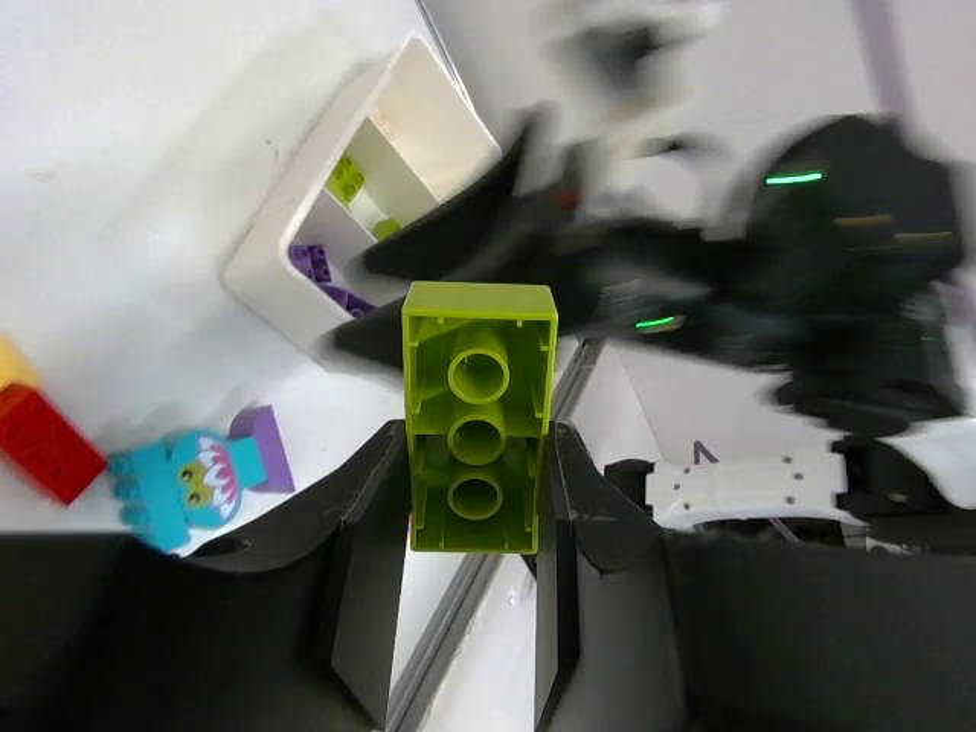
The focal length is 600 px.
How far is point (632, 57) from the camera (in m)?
0.202
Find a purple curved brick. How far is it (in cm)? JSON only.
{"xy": [255, 423], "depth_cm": 39.8}
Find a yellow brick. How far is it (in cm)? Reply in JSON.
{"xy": [16, 369], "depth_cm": 30.5}
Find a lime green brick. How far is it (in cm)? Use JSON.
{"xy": [479, 342], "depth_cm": 12.7}
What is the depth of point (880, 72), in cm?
57.1
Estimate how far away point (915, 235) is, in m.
0.193
